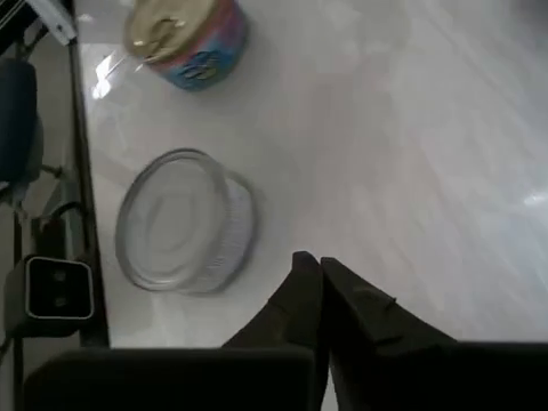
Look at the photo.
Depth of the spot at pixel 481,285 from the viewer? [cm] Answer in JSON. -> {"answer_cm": 15.7}
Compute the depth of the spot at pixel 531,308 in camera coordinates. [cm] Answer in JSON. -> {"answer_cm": 14.6}
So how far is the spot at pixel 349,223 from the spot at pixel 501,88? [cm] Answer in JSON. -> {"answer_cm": 9.8}
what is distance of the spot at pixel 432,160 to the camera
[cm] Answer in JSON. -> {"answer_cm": 18.3}
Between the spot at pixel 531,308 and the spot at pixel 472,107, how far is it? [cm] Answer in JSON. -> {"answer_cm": 9.6}
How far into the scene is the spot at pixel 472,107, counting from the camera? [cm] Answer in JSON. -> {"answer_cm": 18.1}
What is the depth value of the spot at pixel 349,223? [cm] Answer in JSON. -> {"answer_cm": 19.6}
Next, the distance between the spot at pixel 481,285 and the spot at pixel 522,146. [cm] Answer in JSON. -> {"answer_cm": 6.6}
